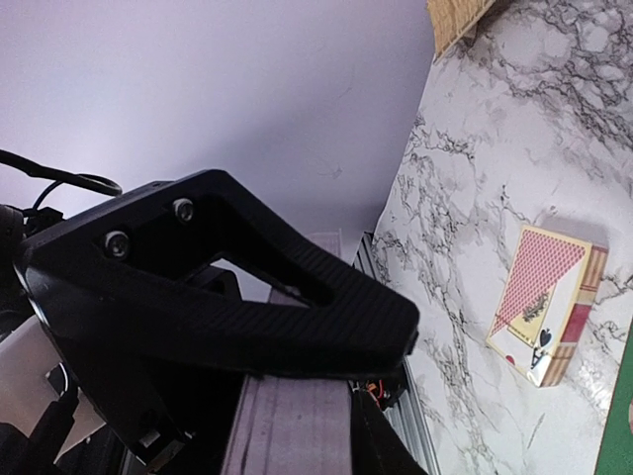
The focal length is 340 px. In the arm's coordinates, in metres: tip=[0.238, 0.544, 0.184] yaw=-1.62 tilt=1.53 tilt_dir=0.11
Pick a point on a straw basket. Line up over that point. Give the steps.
Straw basket: at (460, 15)
Spot straight below the gripper: (312, 407)
Error right in the image ≈ 0.166 m
Error up in the image ≈ 0.355 m
Image right, in the arm's axes = (cos(yaw), sin(yaw)) = (cos(-1.62), sin(-1.62)) = (-0.049, -0.999)
Image up, in the arm's axes = (-sin(yaw), cos(yaw)) = (0.999, -0.049)
Move = error right * image right + error up * image up = 0.166 * (-0.049, -0.999) + 0.355 * (0.999, -0.049) = (0.347, -0.183) m
New position = tip + move = (0.238, 0.544) + (0.347, -0.183) = (0.585, 0.361) m
Length of the move = sqrt(0.347^2 + (-0.183)^2) = 0.392 m
Lined up to begin with (within 0.02 m)? 0.392 >= 0.02, so no
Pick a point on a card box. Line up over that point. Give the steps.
Card box: at (544, 308)
Spot straight below the gripper: (312, 407)
Error right in the image ≈ -0.001 m
Error up in the image ≈ 0.065 m
Image right, in the arm's axes = (cos(yaw), sin(yaw)) = (cos(-1.62), sin(-1.62)) = (-0.049, -0.999)
Image up, in the arm's axes = (-sin(yaw), cos(yaw)) = (0.999, -0.049)
Move = error right * image right + error up * image up = -0.001 * (-0.049, -0.999) + 0.065 * (0.999, -0.049) = (0.065, -0.002) m
New position = tip + move = (0.238, 0.544) + (0.065, -0.002) = (0.303, 0.542) m
Length of the move = sqrt(0.065^2 + (-0.002)^2) = 0.065 m
Lined up to begin with (within 0.02 m)? 0.065 >= 0.02, so no
